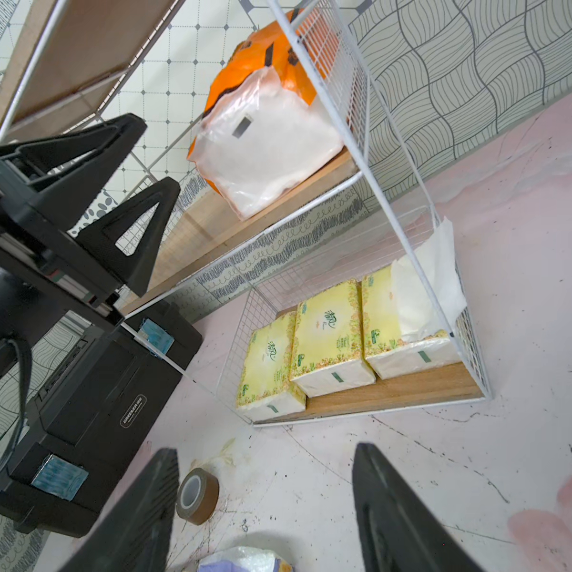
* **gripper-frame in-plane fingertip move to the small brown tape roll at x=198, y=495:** 8.6 cm left, 33.2 cm down.
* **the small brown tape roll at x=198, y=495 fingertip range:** 39.3 cm.
